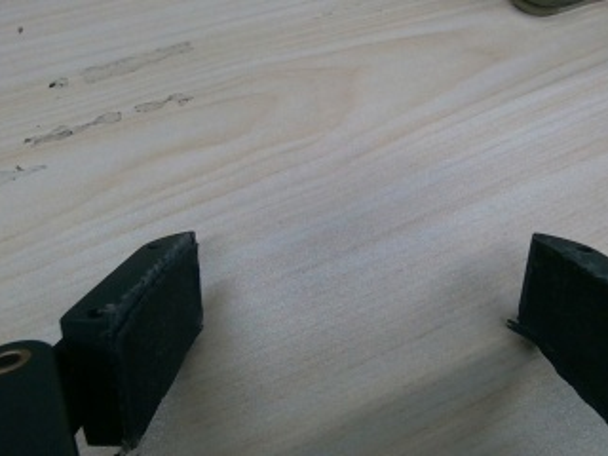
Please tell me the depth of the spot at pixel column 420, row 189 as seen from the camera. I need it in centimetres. 12.6cm
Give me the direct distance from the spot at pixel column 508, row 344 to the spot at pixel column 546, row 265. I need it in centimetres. 3.4cm
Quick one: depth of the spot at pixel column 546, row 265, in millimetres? 78mm
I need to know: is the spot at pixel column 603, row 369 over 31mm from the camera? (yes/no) yes
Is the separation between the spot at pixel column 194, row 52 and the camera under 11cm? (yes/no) no
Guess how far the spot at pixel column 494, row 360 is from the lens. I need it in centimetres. 10.1cm
